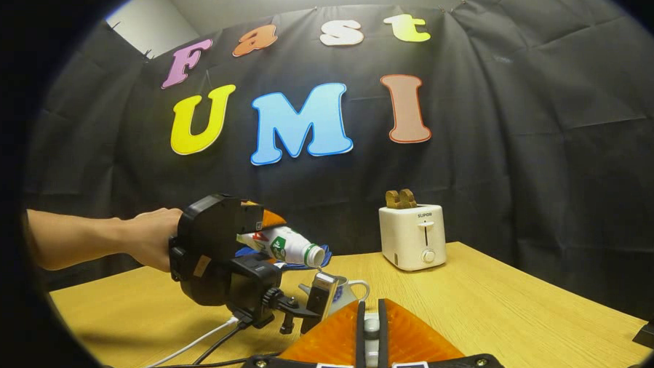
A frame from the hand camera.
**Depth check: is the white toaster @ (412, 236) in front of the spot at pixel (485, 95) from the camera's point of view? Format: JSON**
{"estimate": true}

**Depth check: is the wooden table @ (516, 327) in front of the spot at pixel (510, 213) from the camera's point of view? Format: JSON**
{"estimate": true}

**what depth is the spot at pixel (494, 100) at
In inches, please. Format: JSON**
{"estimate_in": 23.2}

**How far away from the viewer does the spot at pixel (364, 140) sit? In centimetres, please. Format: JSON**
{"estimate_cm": 75.2}

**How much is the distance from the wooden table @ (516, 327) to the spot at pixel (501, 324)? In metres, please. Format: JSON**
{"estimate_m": 0.022}

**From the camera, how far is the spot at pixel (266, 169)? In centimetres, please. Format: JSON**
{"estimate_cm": 77.8}

